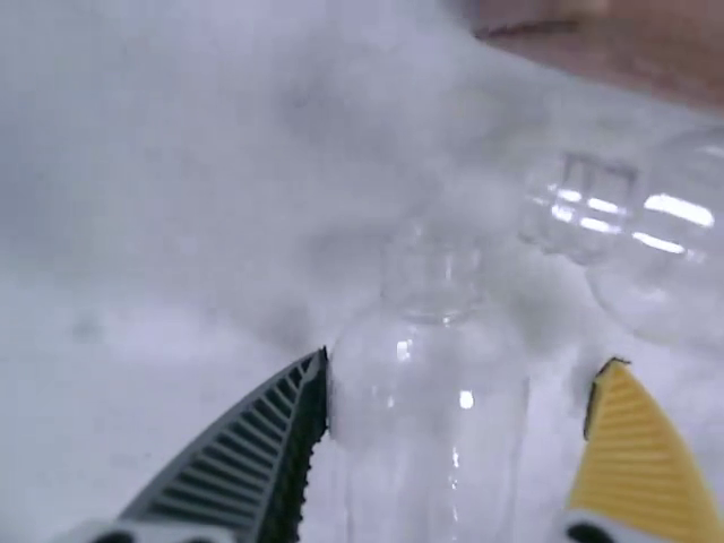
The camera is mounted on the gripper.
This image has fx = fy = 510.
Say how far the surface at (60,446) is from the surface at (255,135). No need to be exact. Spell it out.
four inches
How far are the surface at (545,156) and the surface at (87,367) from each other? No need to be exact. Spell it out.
five inches
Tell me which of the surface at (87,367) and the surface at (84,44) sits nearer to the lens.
the surface at (84,44)
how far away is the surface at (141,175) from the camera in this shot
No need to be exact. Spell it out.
five inches
